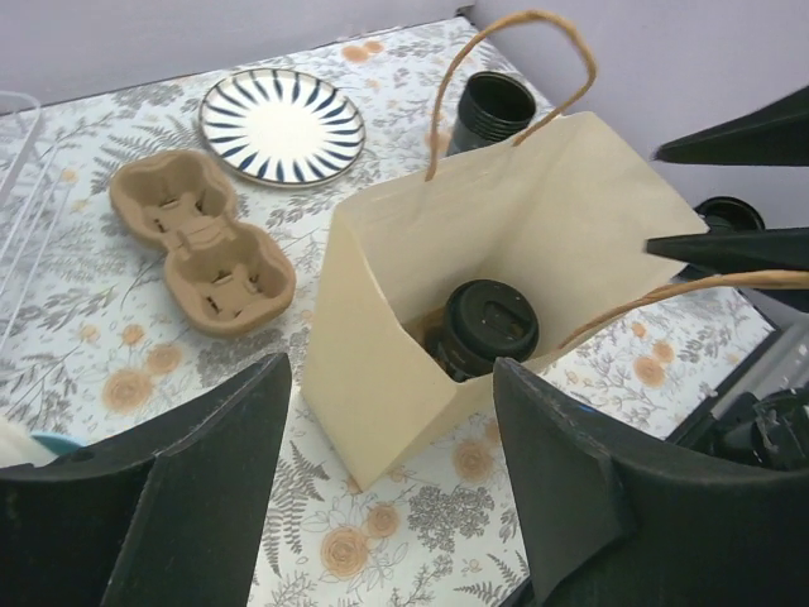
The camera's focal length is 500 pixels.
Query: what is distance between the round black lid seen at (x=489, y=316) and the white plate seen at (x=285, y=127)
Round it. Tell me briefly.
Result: Close to 38 cm.
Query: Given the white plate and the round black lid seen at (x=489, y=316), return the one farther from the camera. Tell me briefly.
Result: The white plate sits farther back.
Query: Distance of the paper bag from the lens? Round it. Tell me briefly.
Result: Roughly 41 cm from the viewpoint.
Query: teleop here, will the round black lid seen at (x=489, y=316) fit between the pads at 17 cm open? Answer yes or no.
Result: yes
